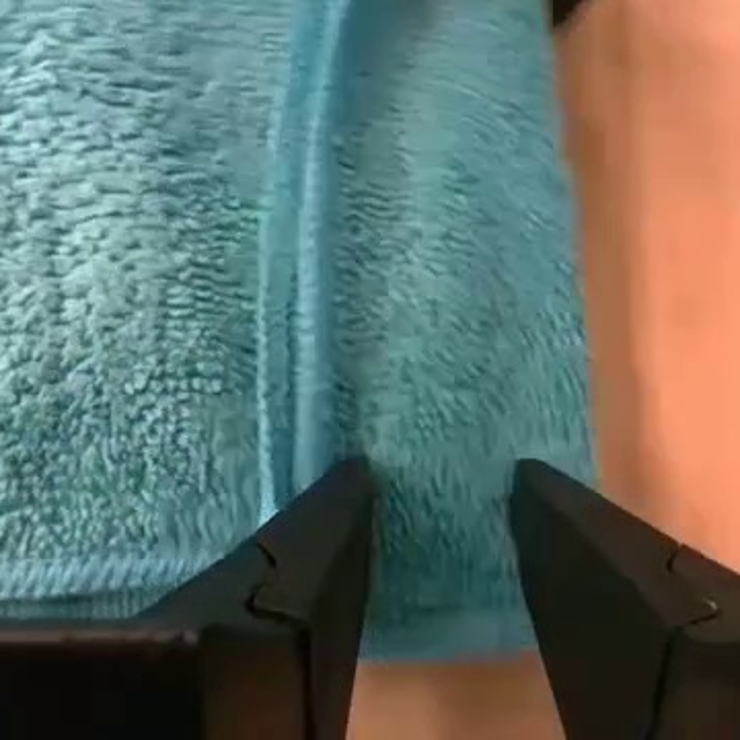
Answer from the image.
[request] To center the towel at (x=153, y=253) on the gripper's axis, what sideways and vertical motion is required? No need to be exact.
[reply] Move 5cm to the left and 4cm up.
